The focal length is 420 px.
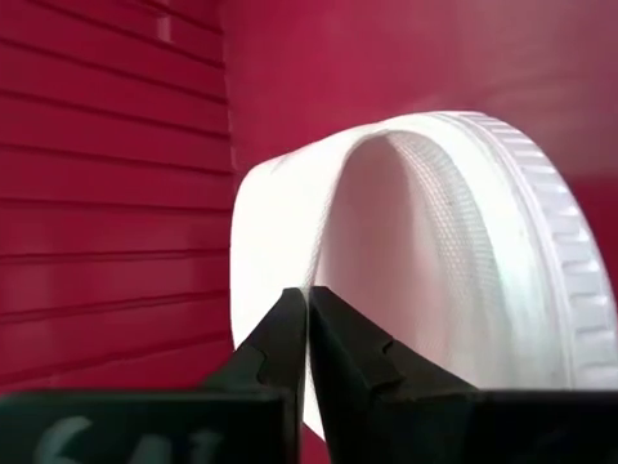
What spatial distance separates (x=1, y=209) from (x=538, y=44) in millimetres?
289

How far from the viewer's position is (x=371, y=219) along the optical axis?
15.0cm

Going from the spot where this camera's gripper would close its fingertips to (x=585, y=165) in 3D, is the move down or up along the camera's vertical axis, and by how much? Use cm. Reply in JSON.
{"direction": "up", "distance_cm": 4.9}

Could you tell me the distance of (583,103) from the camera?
19.4cm

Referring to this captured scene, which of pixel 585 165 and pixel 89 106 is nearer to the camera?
pixel 585 165

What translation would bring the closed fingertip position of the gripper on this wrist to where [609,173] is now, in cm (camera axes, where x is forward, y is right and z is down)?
(7.9, 12.7, -4.5)

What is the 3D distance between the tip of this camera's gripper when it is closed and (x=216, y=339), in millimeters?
210

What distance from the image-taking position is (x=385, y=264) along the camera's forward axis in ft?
0.504

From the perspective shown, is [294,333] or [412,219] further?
[412,219]

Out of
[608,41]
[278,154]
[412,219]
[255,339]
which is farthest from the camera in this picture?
[278,154]

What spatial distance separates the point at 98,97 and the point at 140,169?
2.13 inches

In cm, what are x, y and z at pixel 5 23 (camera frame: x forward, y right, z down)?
(23.1, -18.0, -12.4)

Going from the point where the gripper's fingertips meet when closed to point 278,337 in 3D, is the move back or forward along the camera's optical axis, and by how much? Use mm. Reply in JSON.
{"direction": "back", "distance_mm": 34}

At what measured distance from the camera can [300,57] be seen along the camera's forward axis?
0.302 metres

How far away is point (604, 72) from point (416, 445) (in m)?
0.204

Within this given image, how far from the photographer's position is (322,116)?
29.1 cm

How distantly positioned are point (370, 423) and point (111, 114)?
0.276m

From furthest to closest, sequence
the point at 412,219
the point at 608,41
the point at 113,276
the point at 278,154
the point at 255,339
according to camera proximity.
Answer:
the point at 278,154 → the point at 113,276 → the point at 608,41 → the point at 412,219 → the point at 255,339

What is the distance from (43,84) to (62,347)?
15.9cm

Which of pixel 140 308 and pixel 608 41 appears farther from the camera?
pixel 140 308

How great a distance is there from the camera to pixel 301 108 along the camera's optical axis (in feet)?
0.990

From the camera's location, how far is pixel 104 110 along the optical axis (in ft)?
0.879

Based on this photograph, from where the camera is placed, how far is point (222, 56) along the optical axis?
0.351 metres

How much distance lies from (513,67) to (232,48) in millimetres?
225

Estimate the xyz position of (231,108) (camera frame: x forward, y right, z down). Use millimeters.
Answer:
(347, -66, -103)

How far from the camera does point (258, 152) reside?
12.96 inches

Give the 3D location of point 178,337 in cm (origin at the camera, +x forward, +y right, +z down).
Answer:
(27.7, -8.9, 7.2)
